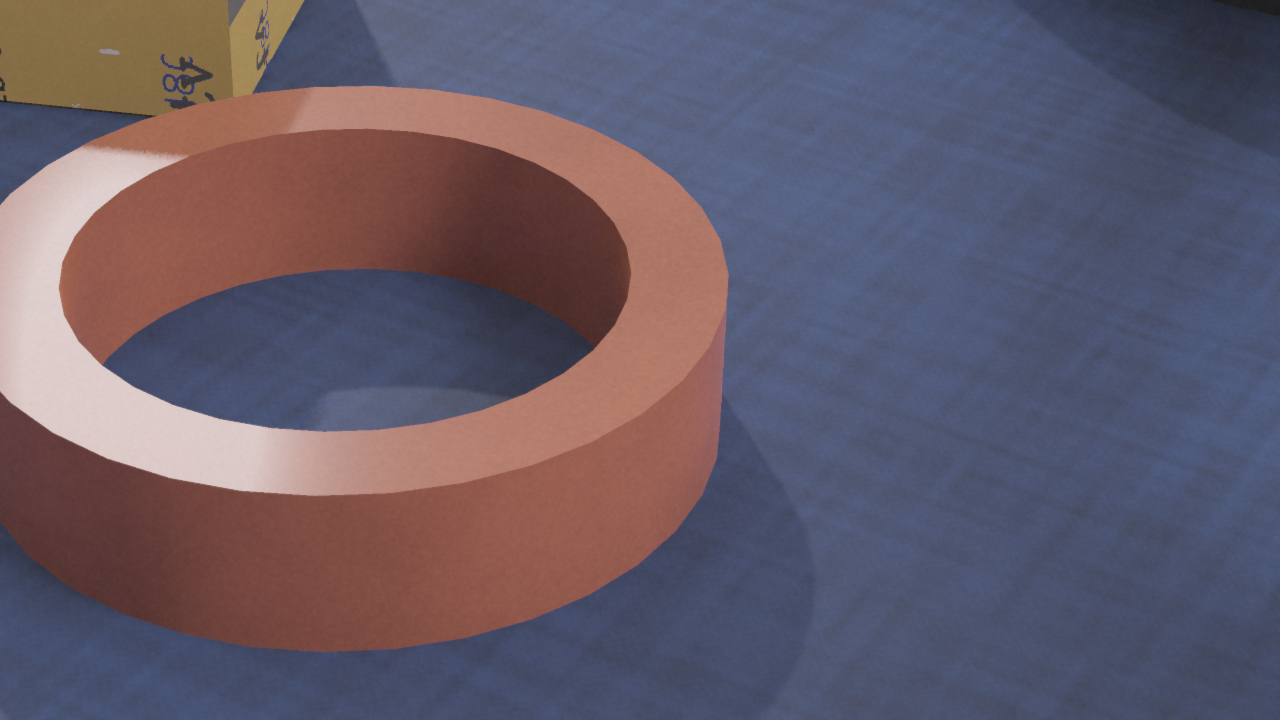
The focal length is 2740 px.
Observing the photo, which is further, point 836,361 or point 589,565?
point 836,361

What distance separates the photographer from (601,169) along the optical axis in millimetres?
391

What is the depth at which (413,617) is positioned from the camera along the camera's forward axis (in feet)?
1.106

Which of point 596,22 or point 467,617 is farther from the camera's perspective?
point 596,22

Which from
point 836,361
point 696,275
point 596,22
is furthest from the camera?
point 596,22

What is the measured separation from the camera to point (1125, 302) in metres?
0.411

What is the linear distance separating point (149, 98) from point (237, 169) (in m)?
0.056

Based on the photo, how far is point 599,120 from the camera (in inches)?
17.81

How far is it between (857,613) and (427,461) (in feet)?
0.194

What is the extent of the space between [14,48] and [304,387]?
0.097m

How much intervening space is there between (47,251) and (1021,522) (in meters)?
0.135

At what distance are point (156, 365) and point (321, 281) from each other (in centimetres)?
3.1

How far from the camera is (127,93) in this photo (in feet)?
1.463

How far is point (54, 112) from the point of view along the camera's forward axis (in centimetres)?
44.9

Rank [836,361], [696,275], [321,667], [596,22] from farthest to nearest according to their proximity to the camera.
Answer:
1. [596,22]
2. [836,361]
3. [696,275]
4. [321,667]

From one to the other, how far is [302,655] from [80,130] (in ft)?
0.455

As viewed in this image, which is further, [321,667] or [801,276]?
[801,276]

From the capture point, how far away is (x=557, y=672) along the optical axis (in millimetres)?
336

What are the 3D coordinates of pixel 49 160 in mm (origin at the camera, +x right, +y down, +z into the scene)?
(-94, -32, 436)

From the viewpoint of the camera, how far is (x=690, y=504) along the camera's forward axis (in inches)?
14.32

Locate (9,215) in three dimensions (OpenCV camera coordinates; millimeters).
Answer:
(-86, -20, 376)

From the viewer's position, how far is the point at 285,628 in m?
0.337

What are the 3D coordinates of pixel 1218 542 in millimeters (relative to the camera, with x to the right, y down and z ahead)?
(76, 24, 362)
